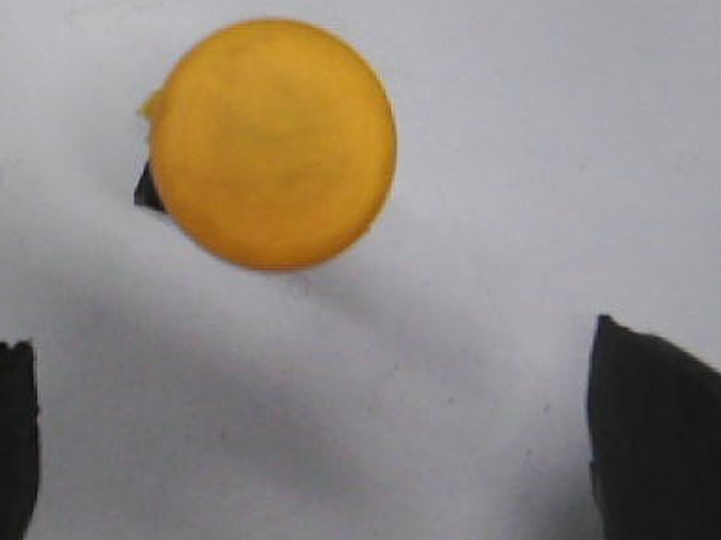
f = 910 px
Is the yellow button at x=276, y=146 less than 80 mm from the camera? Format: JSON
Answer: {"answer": false}
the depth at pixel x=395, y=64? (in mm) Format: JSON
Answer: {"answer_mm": 221}
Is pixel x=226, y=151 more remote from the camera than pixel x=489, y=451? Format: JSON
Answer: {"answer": false}
